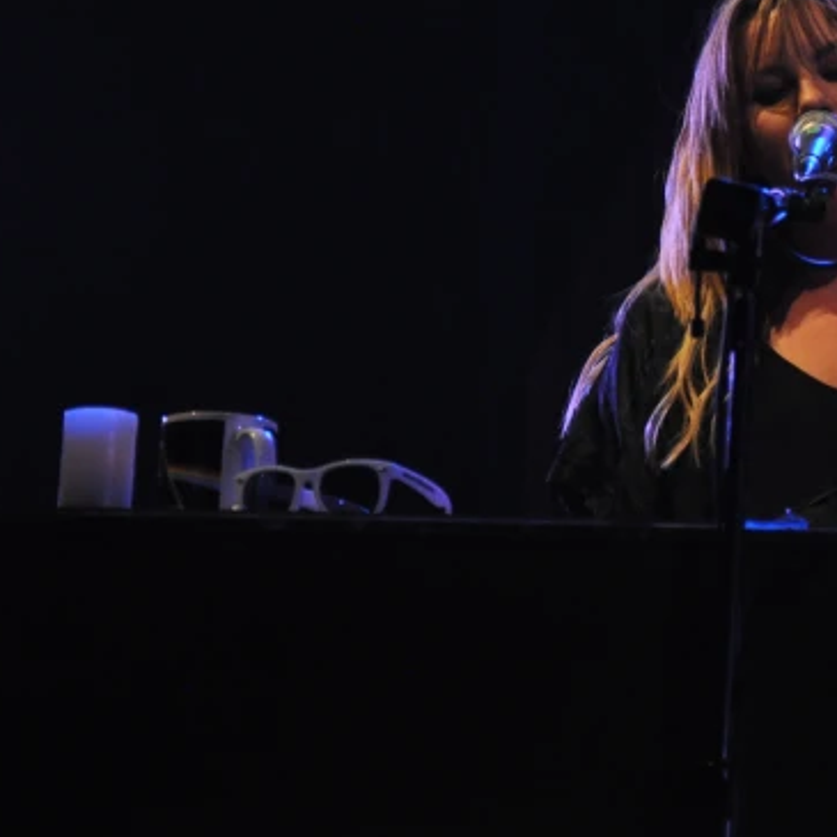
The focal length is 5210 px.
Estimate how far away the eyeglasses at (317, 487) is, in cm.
513.3
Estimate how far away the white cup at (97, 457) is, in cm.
475.2
